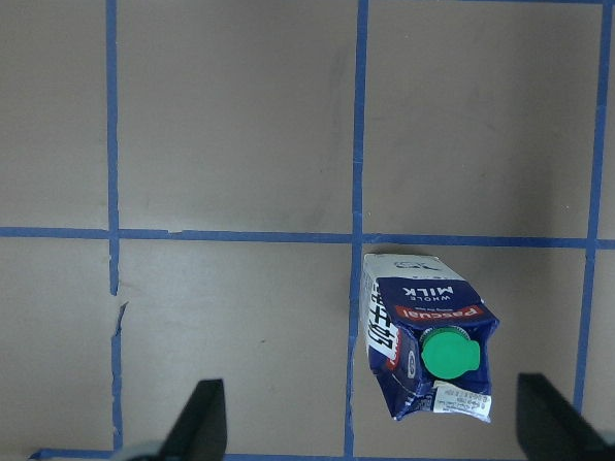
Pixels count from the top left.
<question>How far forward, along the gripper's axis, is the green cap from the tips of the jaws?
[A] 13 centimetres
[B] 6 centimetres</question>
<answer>A</answer>
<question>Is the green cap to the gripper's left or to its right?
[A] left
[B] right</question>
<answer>B</answer>
